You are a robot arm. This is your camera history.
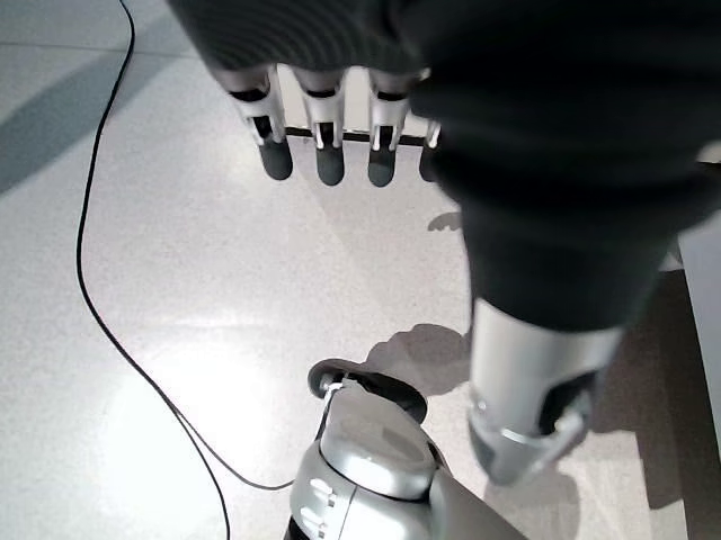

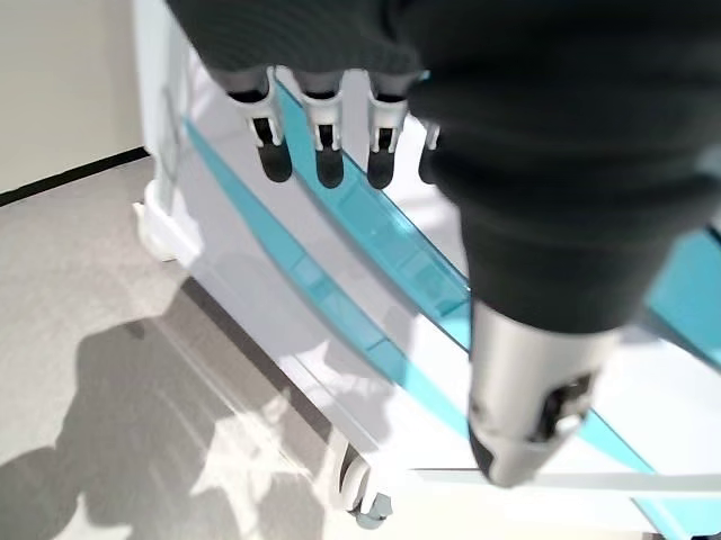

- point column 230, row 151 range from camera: 264 millimetres
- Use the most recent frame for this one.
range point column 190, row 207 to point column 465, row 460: 347 millimetres
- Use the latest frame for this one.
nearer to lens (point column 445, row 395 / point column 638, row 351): point column 638, row 351
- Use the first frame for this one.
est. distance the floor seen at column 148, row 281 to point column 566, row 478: 698 millimetres
